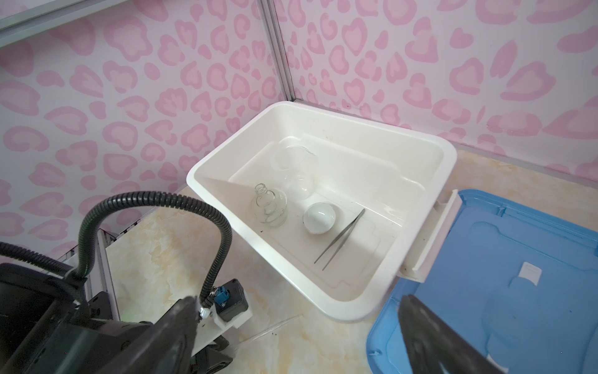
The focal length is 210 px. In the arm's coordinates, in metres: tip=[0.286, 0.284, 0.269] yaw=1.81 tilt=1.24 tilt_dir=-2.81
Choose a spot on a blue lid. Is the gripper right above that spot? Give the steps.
Blue lid: at (509, 286)
Going straight down, the gripper lands at: (344, 367)
Error right in the image ≈ 0.236 m
Error up in the image ≈ 0.074 m
Image right, in the arm's axes = (cos(yaw), sin(yaw)) = (cos(1.81), sin(1.81)) = (-0.237, 0.972)
Image up, in the arm's axes = (-sin(yaw), cos(yaw)) = (-0.972, -0.237)
Move = error right * image right + error up * image up = 0.236 * (-0.237, 0.972) + 0.074 * (-0.972, -0.237) = (-0.128, 0.212) m
New position = tip + move = (0.286, 0.284) + (-0.128, 0.212) = (0.158, 0.496) m
Length of the move = sqrt((-0.128)^2 + 0.212^2) = 0.248 m
Lined up (within 0.02 m)? 0.248 >= 0.02, so no
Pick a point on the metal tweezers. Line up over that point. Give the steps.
Metal tweezers: at (349, 227)
Going straight down, the gripper lands at: (344, 367)
Error right in the image ≈ 0.042 m
Error up in the image ≈ 0.193 m
Image right, in the arm's axes = (cos(yaw), sin(yaw)) = (cos(1.81), sin(1.81)) = (-0.237, 0.972)
Image up, in the arm's axes = (-sin(yaw), cos(yaw)) = (-0.972, -0.237)
Move = error right * image right + error up * image up = 0.042 * (-0.237, 0.972) + 0.193 * (-0.972, -0.237) = (-0.198, -0.005) m
New position = tip + move = (0.286, 0.284) + (-0.198, -0.005) = (0.088, 0.279) m
Length of the move = sqrt((-0.198)^2 + (-0.005)^2) = 0.198 m
Lined up to begin with (within 0.02 m)? 0.198 >= 0.02, so no
